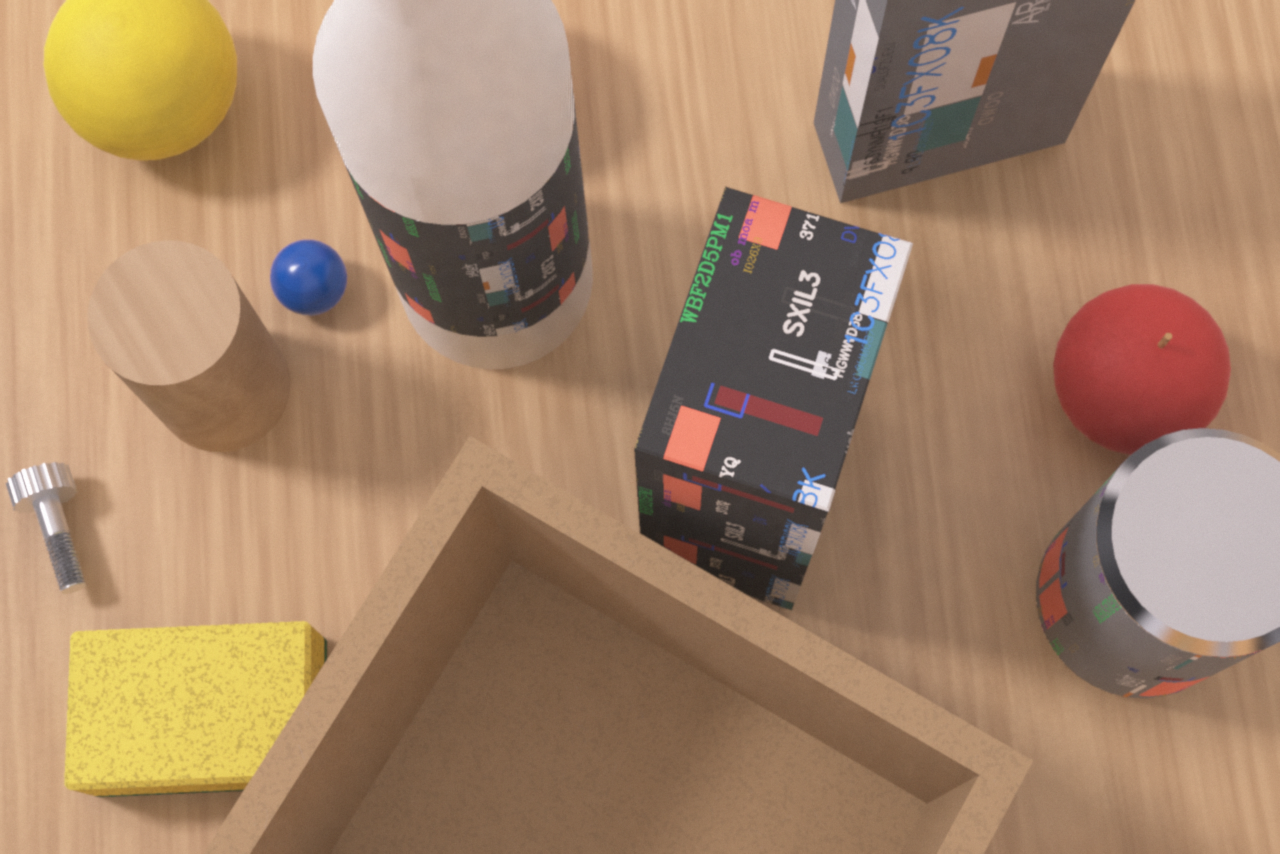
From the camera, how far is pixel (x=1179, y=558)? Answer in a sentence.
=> Its depth is about 58.7 cm.
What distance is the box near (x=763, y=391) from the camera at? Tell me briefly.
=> About 54.6 cm.
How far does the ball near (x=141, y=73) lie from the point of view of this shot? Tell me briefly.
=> Looks like 68.6 cm.
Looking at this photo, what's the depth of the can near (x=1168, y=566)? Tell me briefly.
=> About 58.6 cm.
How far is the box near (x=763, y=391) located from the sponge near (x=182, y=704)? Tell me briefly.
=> ~24.8 cm
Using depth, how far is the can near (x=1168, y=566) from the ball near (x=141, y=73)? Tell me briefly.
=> Close to 40.3 cm.
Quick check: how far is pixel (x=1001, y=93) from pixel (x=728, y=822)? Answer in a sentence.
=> It comes to 28.1 cm.
